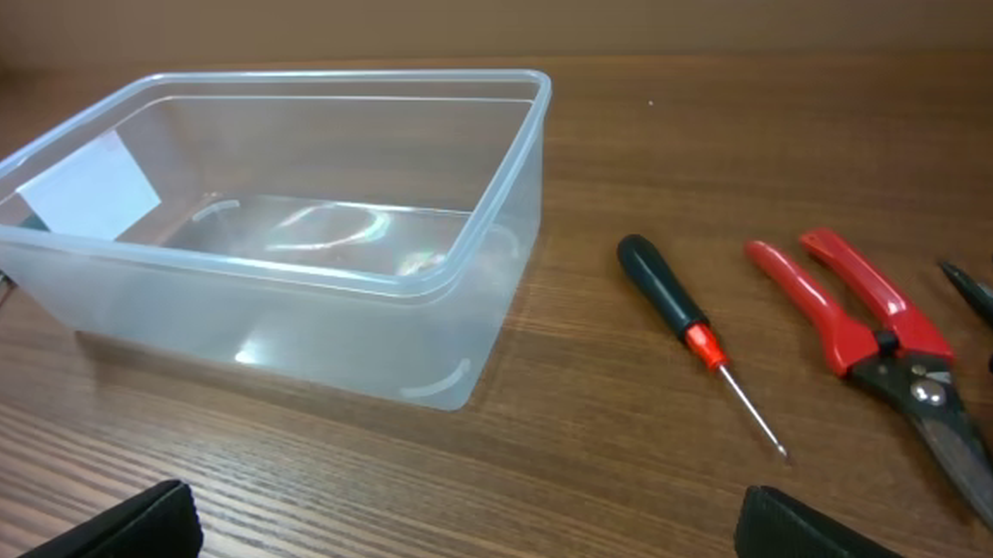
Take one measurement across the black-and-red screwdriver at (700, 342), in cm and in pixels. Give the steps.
Physical size ≈ 14.2 cm
Opposite edges: (624, 237), (785, 459)
Size in the image = sqrt((785 - 624)^2 + (459 - 237)^2) = 274 px
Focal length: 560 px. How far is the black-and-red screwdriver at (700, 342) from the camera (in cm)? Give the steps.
Depth = focal length * physical size / size in the image = 560 * 14.2 / 274 = 29.0 cm
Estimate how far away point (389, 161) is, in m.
0.38
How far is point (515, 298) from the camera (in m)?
0.33
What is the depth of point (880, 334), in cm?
26.0
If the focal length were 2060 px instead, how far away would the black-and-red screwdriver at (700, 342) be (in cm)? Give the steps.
Depth = focal length * physical size / size in the image = 2060 * 14.2 / 274 = 106.8 cm
